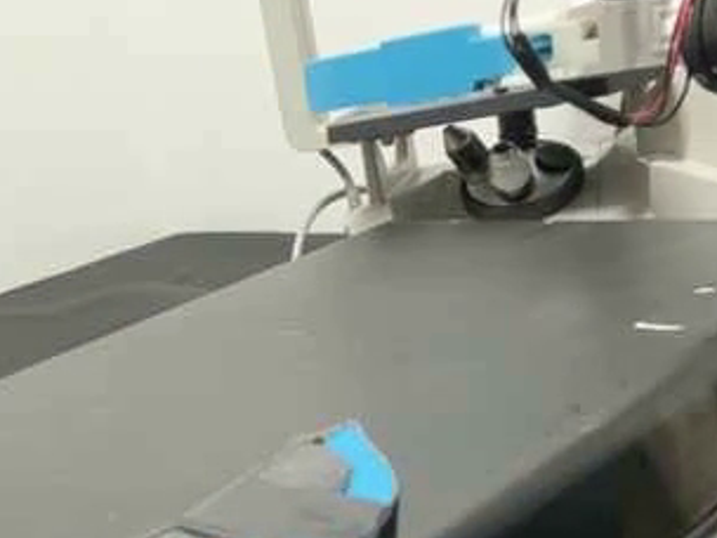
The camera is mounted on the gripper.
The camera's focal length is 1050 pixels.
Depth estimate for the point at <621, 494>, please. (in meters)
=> 0.307 metres
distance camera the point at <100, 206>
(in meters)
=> 1.610 metres
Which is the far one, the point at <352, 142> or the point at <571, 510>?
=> the point at <352, 142>
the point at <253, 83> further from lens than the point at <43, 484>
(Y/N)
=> Y
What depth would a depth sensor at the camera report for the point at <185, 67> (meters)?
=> 1.575 metres
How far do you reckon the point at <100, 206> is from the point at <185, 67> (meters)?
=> 0.249 metres
